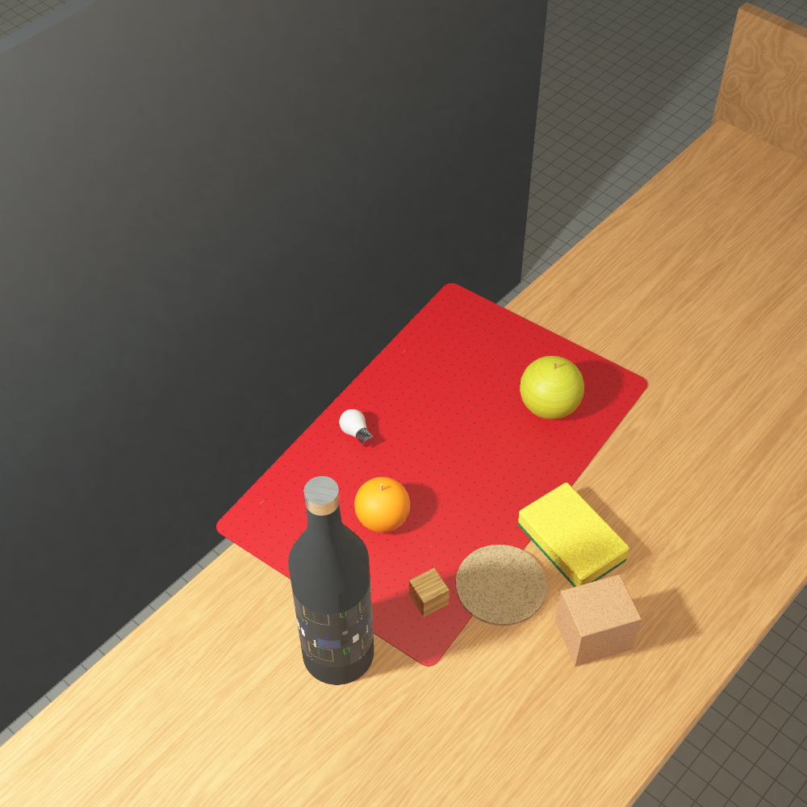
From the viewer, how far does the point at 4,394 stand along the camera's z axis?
1.470 metres

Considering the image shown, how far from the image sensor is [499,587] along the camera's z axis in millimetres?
1326

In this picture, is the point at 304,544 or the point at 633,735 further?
the point at 633,735

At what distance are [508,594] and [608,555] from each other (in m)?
0.118

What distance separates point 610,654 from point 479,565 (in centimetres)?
17.2

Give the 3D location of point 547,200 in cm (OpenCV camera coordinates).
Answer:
(31.0, -43.7, 261.1)

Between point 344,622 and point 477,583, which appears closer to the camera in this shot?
point 344,622

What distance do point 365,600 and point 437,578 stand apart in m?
0.155

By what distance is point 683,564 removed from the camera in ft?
4.426

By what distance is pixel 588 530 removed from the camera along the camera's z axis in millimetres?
1342

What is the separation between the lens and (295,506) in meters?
1.399

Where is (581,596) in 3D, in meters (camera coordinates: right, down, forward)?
(0.183, 0.199, 1.249)

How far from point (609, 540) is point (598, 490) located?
9.2 cm

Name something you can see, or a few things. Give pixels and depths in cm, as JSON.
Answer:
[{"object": "block", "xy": [428, 591], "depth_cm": 129.1}, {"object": "bulb", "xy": [356, 426], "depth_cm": 143.9}]

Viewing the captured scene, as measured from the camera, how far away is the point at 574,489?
1379mm

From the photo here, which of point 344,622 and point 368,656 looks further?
point 368,656

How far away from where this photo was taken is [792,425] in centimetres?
146.9

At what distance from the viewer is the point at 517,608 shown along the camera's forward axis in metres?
1.310
